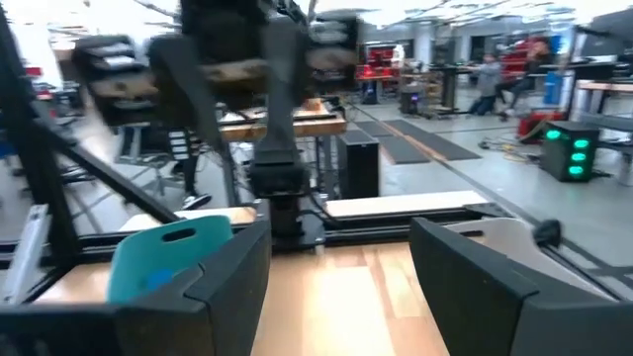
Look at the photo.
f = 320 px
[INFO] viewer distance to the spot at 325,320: 37 cm
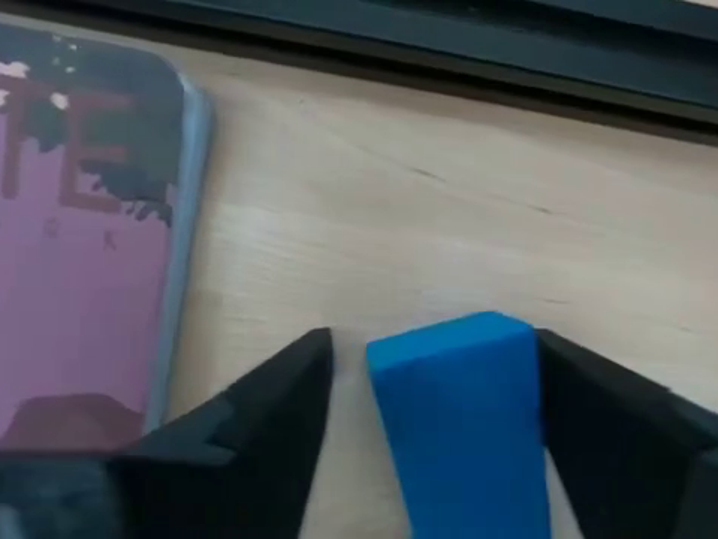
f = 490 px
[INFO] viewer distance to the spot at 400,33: 8 cm
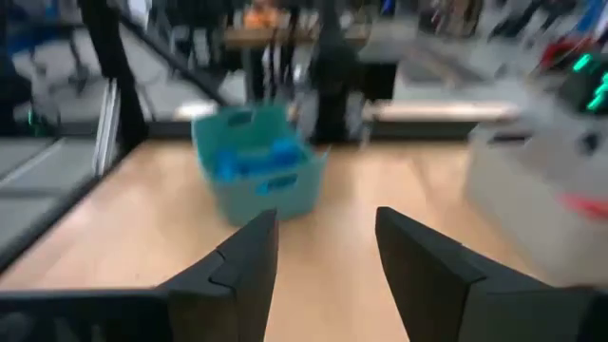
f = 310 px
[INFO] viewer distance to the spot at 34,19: 309 cm
